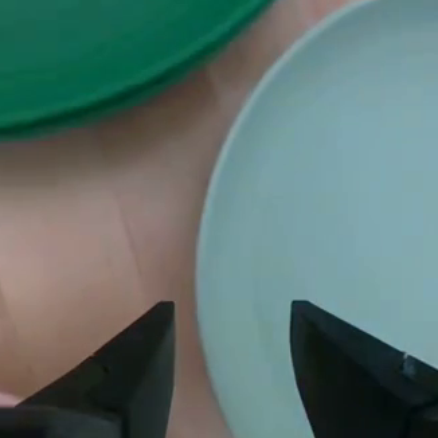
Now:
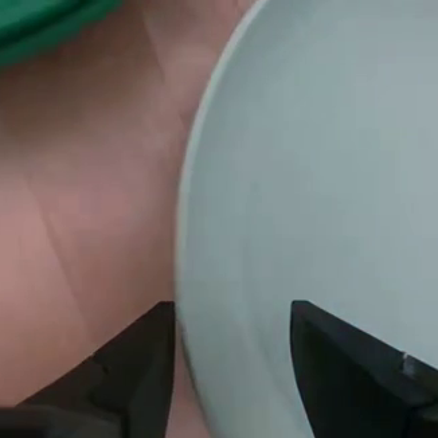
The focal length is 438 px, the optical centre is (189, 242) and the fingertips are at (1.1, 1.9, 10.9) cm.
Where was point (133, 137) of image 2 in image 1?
[195, 161]
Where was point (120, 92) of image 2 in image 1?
[186, 126]
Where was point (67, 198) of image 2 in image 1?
[142, 206]
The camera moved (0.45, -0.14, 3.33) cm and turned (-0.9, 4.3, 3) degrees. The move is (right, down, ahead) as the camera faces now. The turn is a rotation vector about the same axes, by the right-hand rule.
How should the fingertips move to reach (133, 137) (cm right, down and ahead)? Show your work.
Match in image 1: (195, 161)
Lens distortion: small
With the camera's turn undone = (195, 161) rotated by (0.9, -4.3, -3) degrees = (158, 154)
Parallax in x = 158 - 133 = 25 px
Pixels from centre = 158 - 189 = -31 px
Depth = (focal length × move right - pixels from centre × move ahead) / parallax = (438 × 0.45 - (-31) × 3.33) / 25 = (197.1 - (-103.23)) / 25 = 300.33 / 25 = 12.0 cm
Right of the camera = (x - centre x) × depth / focal length = (133 - 189) × 12.0 / 438 = -1.5 cm
Down from the camera = (y - centre y) × depth / focal length = (137 - 242) × 12.0 / 438 = -2.9 cm
From the fingertips = (right, down, depth) - fingertips = (-1.5, -2.9, 12.0) - (1.1, 1.9, 10.9) = (-2.6, -4.8, 1.1) cm
Would closing now pinch that exact spot? no
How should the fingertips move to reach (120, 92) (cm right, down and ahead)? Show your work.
Match in image 1: (186, 126)
Lens distortion: small
With the camera's turn undone = (186, 126) rotated by (0.9, -4.3, -3) degrees = (147, 119)
Parallax in x = 147 - 120 = 27 px
Pixels from centre = 147 - 189 = -42 px
Depth = (focal length × move right - pixels from centre × move ahead) / parallax = (438 × 0.45 - (-42) × 3.33) / 27 = (197.1 - (-139.86)) / 27 = 336.96 / 27 = 12.5 cm
Right of the camera = (x - centre x) × depth / focal length = (120 - 189) × 12.5 / 438 = -2.0 cm
Down from the camera = (y - centre y) × depth / focal length = (92 - 242) × 12.5 / 438 = -4.3 cm
From the fingertips = (right, down, depth) - fingertips = (-2.0, -4.3, 12.5) - (1.1, 1.9, 10.9) = (-3.1, -6.2, 1.6) cm
Would closing now pinch that exact spot? no
